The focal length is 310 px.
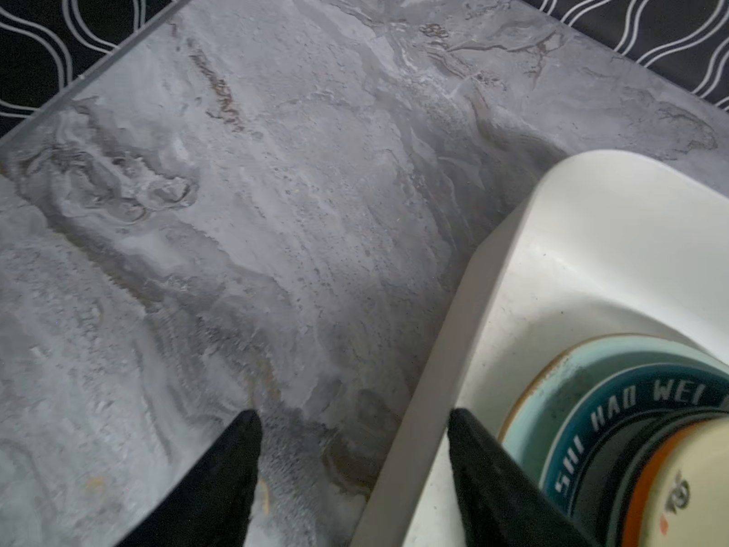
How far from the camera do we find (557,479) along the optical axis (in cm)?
14.4

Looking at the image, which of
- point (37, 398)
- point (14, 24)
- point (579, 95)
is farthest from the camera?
point (579, 95)

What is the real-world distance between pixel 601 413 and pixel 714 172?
0.774 feet

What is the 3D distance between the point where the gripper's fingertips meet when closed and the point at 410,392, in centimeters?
8.1

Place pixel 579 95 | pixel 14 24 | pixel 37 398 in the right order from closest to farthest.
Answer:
pixel 37 398, pixel 14 24, pixel 579 95

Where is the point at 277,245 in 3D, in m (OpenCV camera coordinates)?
(-0.053, -0.016, 0.183)

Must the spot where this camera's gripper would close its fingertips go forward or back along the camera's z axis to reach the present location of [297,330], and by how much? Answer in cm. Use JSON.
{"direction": "forward", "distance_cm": 7.5}

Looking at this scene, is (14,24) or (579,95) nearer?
(14,24)

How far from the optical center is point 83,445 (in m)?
0.14

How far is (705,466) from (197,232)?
0.864 ft

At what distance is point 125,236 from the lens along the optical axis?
17.2 cm

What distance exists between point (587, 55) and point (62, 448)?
0.45 metres

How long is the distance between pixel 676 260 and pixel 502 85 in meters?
0.17

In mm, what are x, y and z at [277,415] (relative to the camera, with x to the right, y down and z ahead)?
(-45, 67, 160)

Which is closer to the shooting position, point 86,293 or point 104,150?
point 86,293

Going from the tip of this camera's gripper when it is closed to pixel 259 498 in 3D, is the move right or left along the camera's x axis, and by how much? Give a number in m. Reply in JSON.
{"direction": "left", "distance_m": 0.047}

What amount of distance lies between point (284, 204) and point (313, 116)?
68 millimetres

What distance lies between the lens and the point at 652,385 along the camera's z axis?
15.8 centimetres

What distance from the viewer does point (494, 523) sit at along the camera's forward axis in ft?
0.23

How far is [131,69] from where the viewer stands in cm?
20.2

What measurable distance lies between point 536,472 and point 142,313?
0.21 m

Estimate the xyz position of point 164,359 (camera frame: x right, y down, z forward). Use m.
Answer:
(-0.104, 0.041, 0.159)

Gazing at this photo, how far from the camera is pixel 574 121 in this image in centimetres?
24.4

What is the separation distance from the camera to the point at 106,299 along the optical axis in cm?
16.2

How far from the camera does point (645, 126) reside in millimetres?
253

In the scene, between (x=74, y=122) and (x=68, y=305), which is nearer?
(x=68, y=305)

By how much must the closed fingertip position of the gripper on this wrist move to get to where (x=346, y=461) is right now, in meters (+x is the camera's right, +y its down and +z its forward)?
(-0.006, 0.042, 0.061)
